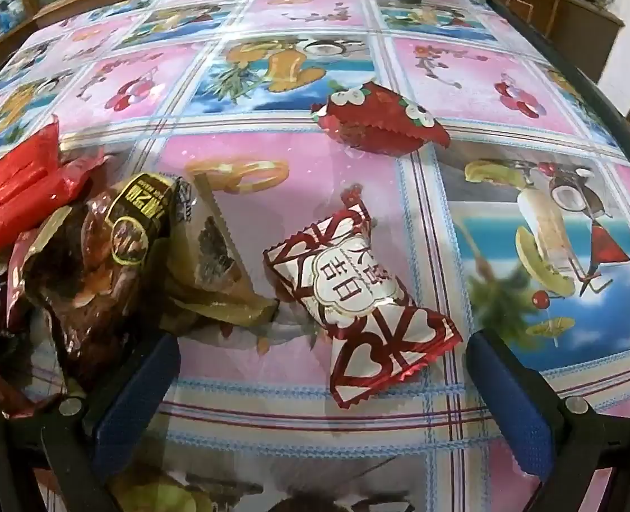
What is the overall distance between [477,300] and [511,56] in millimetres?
272

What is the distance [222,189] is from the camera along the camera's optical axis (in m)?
0.155

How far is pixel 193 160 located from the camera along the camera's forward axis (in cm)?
16.8

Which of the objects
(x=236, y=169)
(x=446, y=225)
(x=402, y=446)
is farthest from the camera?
(x=236, y=169)

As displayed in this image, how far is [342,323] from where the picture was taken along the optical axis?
0.099 meters

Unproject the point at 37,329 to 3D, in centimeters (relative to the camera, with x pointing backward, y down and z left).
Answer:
(-11.6, 3.6, 12.5)

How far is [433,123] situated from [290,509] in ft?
0.505

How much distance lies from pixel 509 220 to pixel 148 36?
1.236 feet

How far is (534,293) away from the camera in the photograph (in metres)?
0.123

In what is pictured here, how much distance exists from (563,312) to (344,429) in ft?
0.332

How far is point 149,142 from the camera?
0.177 meters

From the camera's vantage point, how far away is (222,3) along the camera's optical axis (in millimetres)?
333

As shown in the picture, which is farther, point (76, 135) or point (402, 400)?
point (76, 135)

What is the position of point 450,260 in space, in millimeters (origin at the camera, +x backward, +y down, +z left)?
(-133, 2, -55)

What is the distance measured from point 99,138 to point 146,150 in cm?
4.9

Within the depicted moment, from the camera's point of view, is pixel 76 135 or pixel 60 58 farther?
pixel 60 58

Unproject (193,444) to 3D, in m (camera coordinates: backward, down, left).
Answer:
(-0.097, 0.063, 0.040)

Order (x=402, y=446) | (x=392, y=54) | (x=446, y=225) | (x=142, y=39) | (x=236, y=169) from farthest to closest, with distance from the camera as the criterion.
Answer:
(x=142, y=39), (x=392, y=54), (x=236, y=169), (x=446, y=225), (x=402, y=446)

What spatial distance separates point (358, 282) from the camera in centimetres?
10.3

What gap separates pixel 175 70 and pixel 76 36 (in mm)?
301

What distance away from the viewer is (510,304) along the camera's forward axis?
12.1 centimetres

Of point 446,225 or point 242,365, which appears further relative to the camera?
point 446,225

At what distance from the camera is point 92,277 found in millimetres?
94
